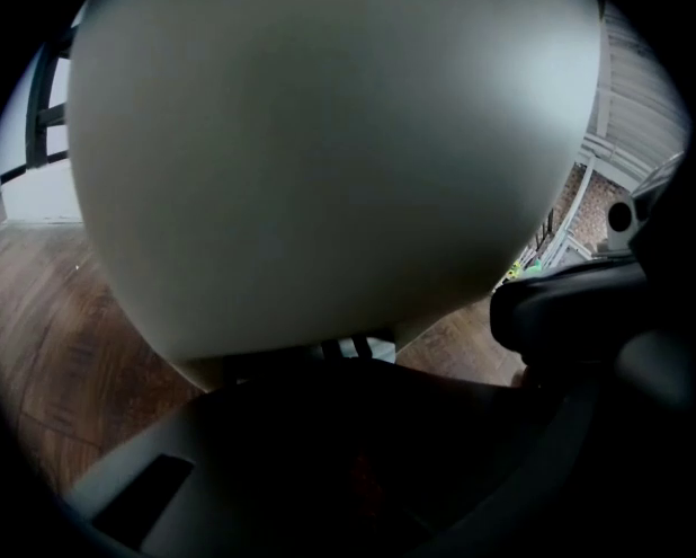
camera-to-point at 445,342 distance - 27.5 cm
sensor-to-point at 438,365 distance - 22.6 cm
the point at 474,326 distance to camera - 35.8 cm
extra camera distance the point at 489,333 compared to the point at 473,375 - 12.9 cm
